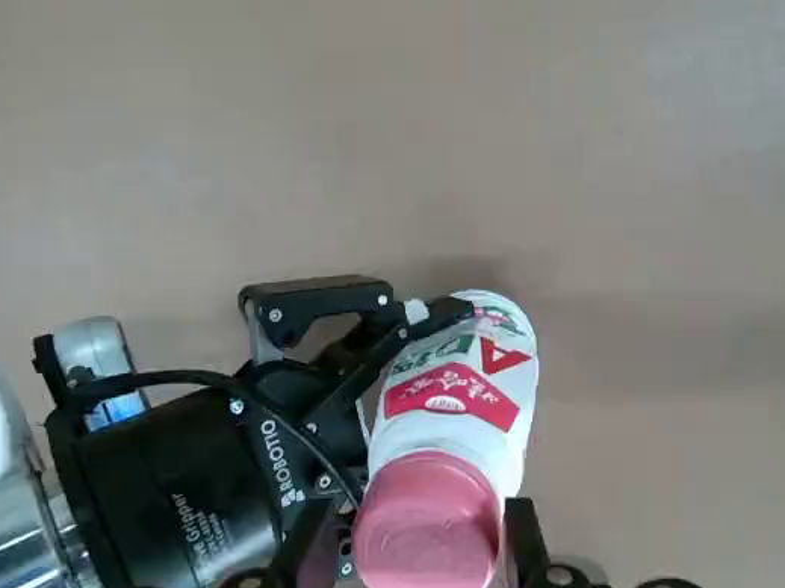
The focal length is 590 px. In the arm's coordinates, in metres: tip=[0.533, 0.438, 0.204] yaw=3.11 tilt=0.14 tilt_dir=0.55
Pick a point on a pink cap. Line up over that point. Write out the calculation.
Pink cap: pixel (422, 534)
Going straight down, the gripper lands at: (424, 520)
Offset right in the picture ≈ 0.001 m
Offset up in the picture ≈ 0.001 m
Picture right, in the arm's axes = (cos(yaw), sin(yaw)) = (cos(3.11), sin(3.11)) = (-1.000, 0.032)
Picture up, in the arm's axes = (-sin(yaw), cos(yaw)) = (-0.032, -1.000)
Move = offset right · picture right + offset up · picture up = 0.001 · (-1.000, 0.032) + 0.001 · (-0.032, -1.000) = (-0.001, -0.001) m
Target = tip + move = (0.533, 0.438) + (-0.001, -0.001) = (0.532, 0.437) m
Length of the move = √((-0.001)² + (-0.001)²) = 0.001 m
Lined up to begin with (within 0.02 m)? 0.001 < 0.02, so yes
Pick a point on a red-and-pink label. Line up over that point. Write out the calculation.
Red-and-pink label: pixel (463, 378)
Going straight down, the gripper lands at: (424, 520)
Offset right in the picture ≈ 0.005 m
Offset up in the picture ≈ 0.023 m
Picture right, in the arm's axes = (cos(yaw), sin(yaw)) = (cos(3.11), sin(3.11)) = (-1.000, 0.032)
Picture up, in the arm's axes = (-sin(yaw), cos(yaw)) = (-0.032, -1.000)
Move = offset right · picture right + offset up · picture up = 0.005 · (-1.000, 0.032) + 0.023 · (-0.032, -1.000) = (-0.006, -0.023) m
Target = tip + move = (0.533, 0.438) + (-0.006, -0.023) = (0.527, 0.415) m
Length of the move = √((-0.006)² + (-0.023)²) = 0.024 m
Lined up to begin with (within 0.02 m)? 0.024 ≥ 0.02, so no
